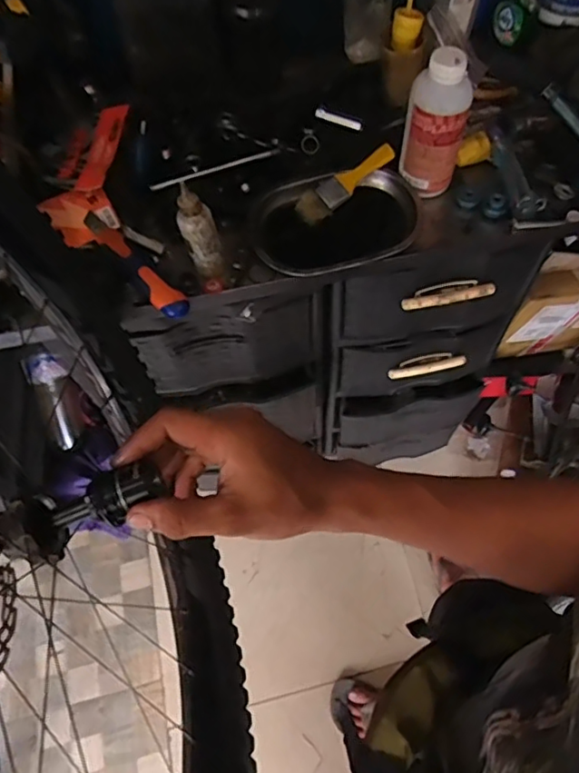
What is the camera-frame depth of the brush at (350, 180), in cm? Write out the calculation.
Edges: (298, 216), (395, 153)
True span across the view ≈ 15.1 cm
Span in pixels = sqrt((395 - 298)^2 + (216 - 153)^2) = 116 px
Focal length ≈ 580 px
Depth = focal length * true span / span in pixels = 580 * 15.1 / 116 = 75.5 cm
